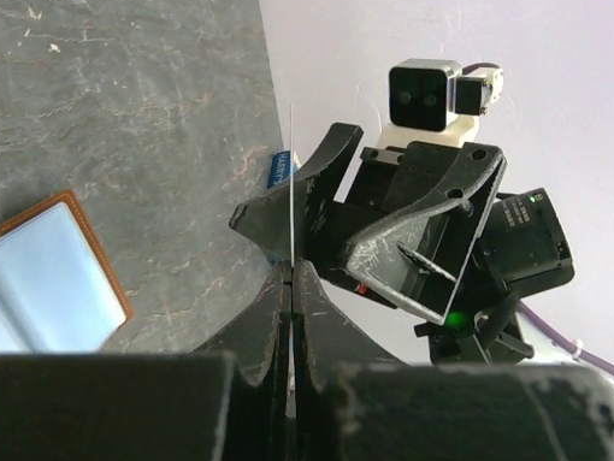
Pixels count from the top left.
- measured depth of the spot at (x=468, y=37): 0.756 m
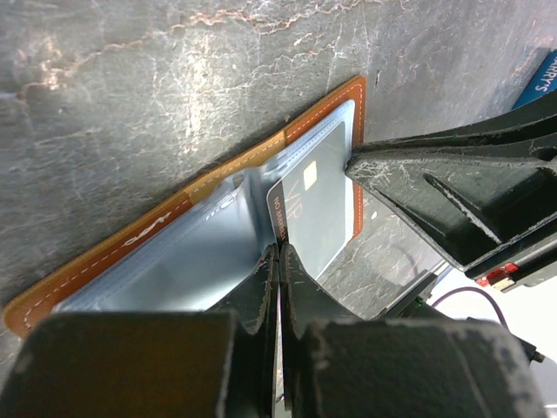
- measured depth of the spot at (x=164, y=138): 0.099 m
